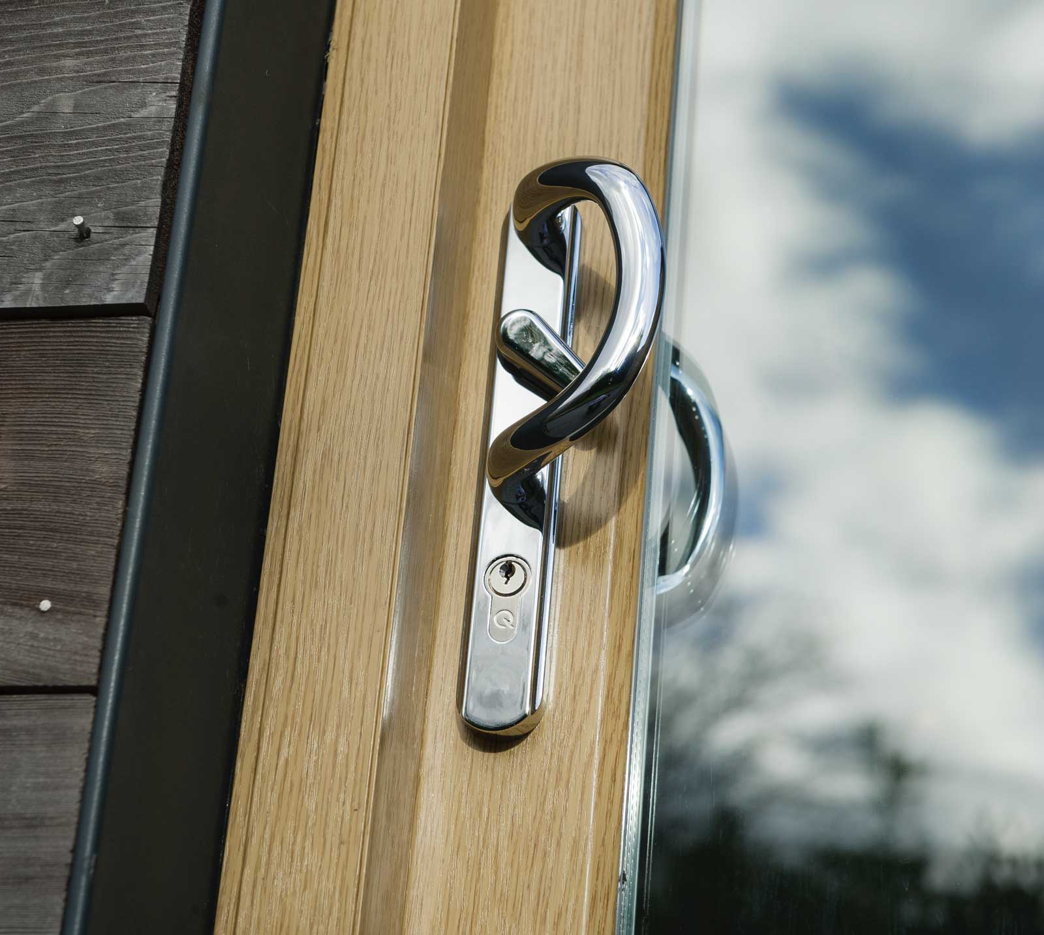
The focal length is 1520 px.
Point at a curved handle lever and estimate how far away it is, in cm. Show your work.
Location: (549, 421)
Endpoints: (487, 731), (599, 163)
Span in pixels = √((599 − 487)² + (731 − 163)²) = 579 px
Real span ≈ 21.5 cm
Distance = focal length × real span / span in pixels = 1520 × 21.5 / 579 = 56.4 cm
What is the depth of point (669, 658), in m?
0.577
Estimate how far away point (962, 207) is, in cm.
60.7
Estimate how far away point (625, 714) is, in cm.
55.4
